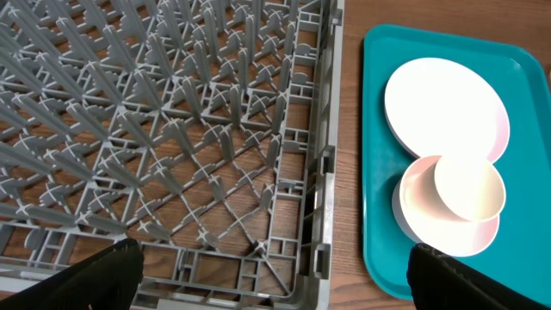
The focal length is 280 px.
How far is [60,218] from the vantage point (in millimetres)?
282

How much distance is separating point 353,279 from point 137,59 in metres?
0.408

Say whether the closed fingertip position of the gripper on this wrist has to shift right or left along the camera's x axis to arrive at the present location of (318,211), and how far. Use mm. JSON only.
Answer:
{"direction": "right", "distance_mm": 42}

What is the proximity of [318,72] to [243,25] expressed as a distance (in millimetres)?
150

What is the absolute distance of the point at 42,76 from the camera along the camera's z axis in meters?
0.372

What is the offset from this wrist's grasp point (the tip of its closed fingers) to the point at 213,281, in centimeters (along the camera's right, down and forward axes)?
(-6.8, 10.5, 21.3)

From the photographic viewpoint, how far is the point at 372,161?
385 mm

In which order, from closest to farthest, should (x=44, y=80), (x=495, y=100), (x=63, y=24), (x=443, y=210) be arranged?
1. (x=443, y=210)
2. (x=63, y=24)
3. (x=44, y=80)
4. (x=495, y=100)

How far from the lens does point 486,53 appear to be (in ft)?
1.564

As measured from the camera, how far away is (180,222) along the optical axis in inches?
12.80

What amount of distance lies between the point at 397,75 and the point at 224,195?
0.307 metres

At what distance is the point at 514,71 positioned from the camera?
46.9 centimetres

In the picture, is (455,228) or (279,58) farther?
(279,58)

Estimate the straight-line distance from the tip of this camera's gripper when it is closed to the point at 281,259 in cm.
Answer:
24.3

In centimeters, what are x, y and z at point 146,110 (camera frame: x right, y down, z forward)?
(-17.1, -6.0, 36.8)

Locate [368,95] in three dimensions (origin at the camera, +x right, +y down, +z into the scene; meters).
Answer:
(0.136, -0.090, 0.414)

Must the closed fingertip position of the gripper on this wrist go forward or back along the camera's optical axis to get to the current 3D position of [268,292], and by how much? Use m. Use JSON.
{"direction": "forward", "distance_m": 0.214}

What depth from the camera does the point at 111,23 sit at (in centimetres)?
42.2

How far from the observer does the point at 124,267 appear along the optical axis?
8.5 centimetres

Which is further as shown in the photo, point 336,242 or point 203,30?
point 203,30

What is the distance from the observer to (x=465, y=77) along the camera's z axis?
0.430 meters

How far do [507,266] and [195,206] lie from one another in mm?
400

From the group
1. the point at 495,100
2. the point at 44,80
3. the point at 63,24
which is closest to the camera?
the point at 63,24

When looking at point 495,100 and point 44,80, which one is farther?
point 495,100

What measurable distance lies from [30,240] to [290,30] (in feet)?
1.351

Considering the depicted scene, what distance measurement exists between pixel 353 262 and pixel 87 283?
0.319 meters

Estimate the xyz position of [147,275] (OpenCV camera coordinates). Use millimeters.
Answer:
(-142, 132, 306)
